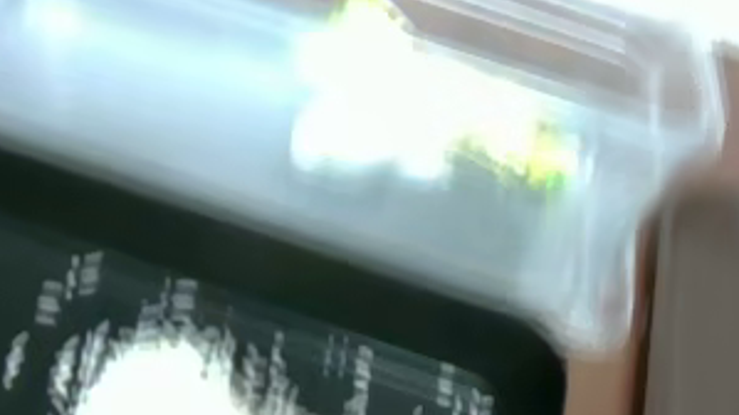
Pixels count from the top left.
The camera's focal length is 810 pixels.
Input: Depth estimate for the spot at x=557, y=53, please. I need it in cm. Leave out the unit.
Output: 38.1
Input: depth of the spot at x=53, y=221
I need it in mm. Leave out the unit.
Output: 298
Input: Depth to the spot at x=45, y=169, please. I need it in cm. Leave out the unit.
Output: 29.0
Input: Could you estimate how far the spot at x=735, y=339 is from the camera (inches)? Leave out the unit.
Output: 13.1
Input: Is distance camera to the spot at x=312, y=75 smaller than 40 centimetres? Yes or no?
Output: Yes
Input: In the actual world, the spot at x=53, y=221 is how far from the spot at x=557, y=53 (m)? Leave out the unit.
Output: 0.232
